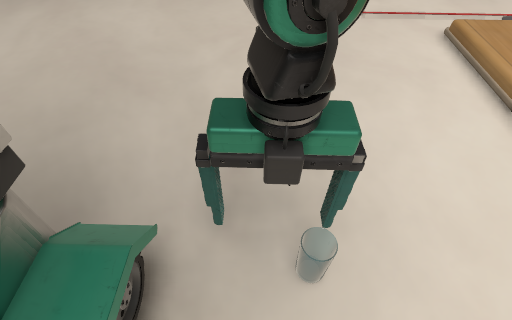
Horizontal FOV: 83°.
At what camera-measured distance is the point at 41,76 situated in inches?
28.25

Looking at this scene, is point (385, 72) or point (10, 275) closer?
point (10, 275)

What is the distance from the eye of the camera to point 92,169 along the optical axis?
0.525m

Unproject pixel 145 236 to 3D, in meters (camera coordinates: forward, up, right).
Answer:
(0.310, -0.081, -0.118)

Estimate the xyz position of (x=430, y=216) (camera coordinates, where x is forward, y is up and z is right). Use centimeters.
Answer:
(46.6, -9.0, 27.9)

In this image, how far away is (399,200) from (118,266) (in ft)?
1.401

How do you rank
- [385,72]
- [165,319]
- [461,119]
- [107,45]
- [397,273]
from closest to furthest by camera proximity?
[165,319]
[397,273]
[461,119]
[385,72]
[107,45]

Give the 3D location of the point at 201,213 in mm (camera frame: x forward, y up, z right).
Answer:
(467, -86, -87)

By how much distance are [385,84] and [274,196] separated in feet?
1.417

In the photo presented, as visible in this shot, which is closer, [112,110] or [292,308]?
[292,308]

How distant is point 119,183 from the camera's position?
505 millimetres

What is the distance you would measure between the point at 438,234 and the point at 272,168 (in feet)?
1.160

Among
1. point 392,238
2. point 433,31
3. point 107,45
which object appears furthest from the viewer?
point 433,31

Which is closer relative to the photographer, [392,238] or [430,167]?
[392,238]

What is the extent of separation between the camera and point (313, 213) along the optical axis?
1.536 feet

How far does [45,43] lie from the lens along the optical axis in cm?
82.6

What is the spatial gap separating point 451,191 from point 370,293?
0.246m

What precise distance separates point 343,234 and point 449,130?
0.353 metres

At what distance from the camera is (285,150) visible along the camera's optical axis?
0.235 metres

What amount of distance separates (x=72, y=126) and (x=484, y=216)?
2.532ft

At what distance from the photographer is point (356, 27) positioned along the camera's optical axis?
0.907 m

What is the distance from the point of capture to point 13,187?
498mm

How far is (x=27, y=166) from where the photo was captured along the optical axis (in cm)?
52.8
